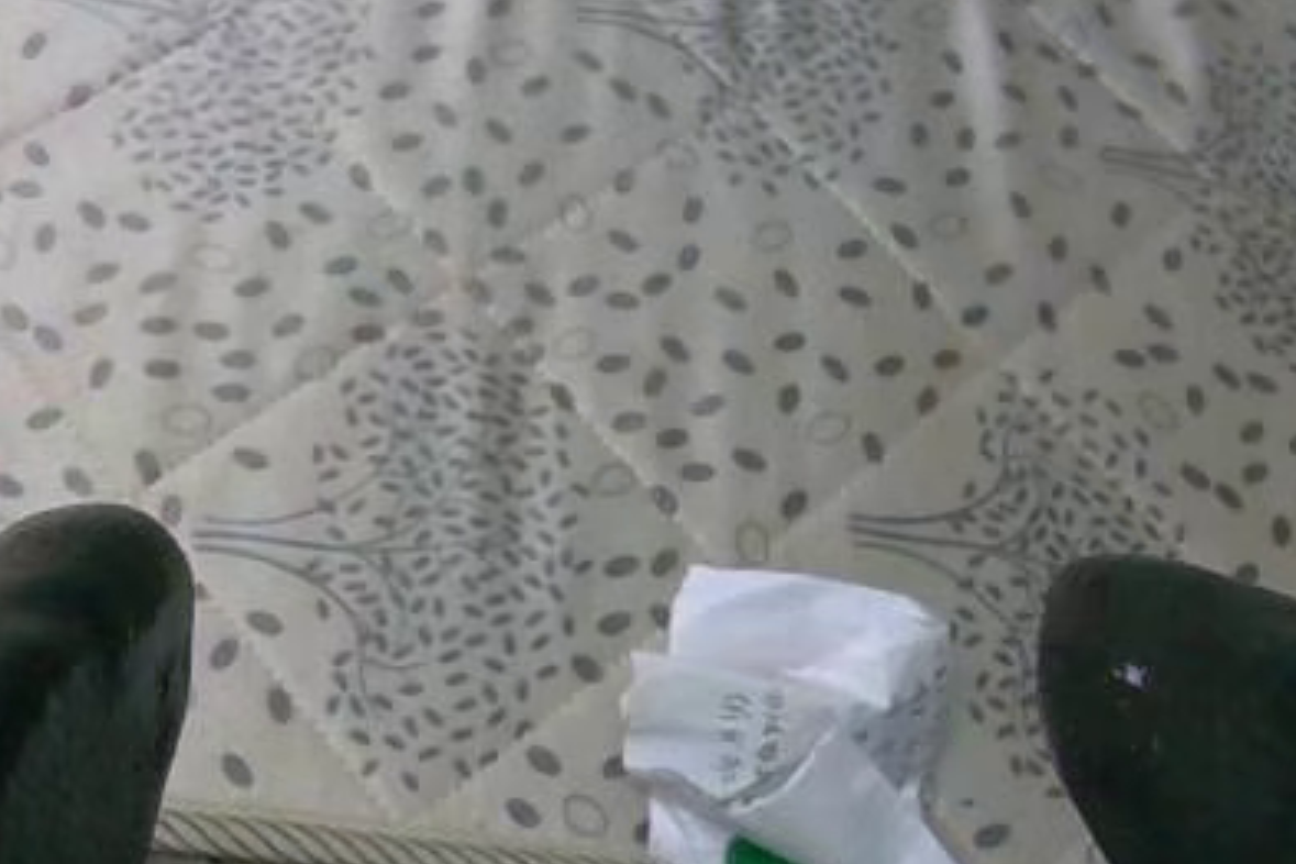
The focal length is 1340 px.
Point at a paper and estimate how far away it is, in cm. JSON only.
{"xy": [783, 730], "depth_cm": 29.3}
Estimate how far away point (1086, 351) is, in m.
0.366
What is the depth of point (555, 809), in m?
0.312
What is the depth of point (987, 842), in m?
0.321
